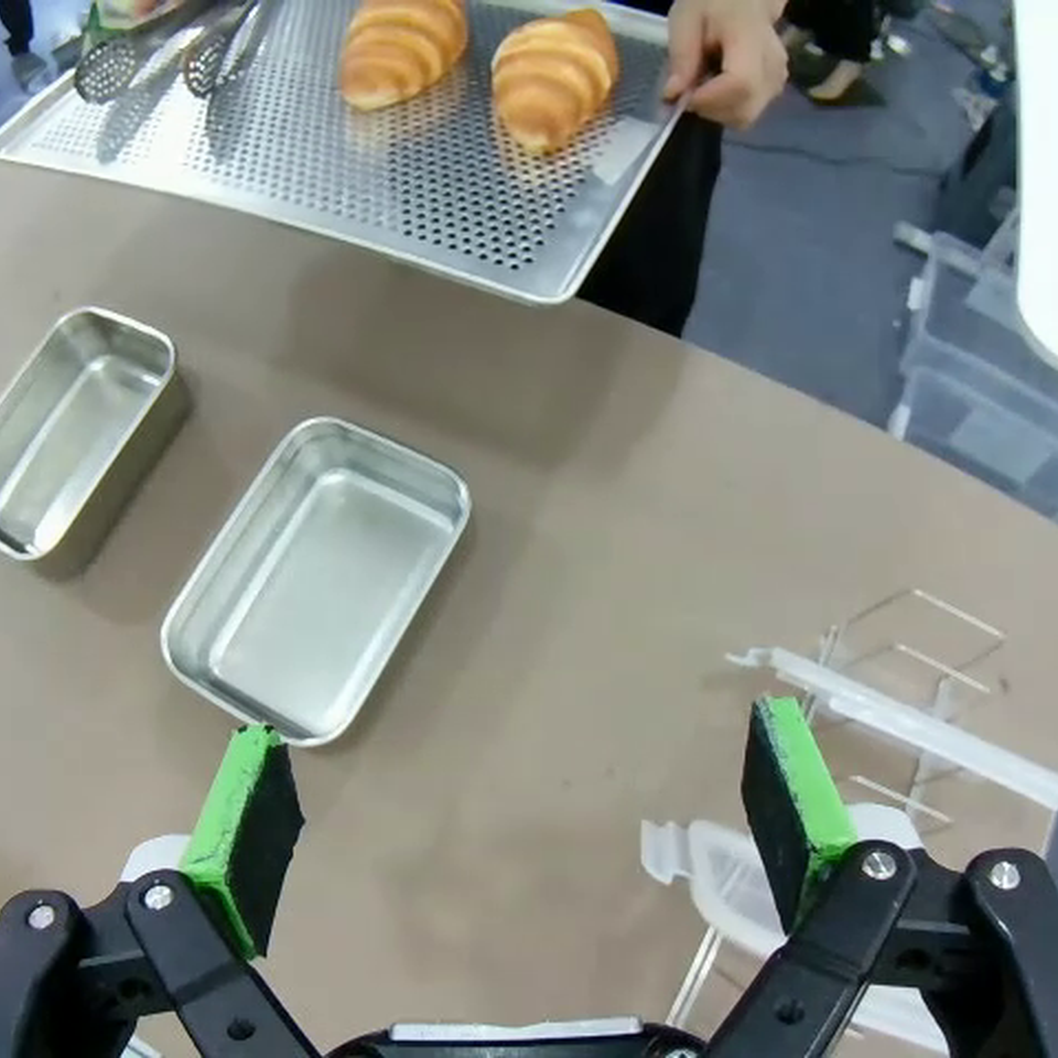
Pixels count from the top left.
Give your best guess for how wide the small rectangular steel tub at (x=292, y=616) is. 127 mm
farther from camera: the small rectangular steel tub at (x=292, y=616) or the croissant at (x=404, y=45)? the small rectangular steel tub
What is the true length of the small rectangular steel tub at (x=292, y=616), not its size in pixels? 191 mm
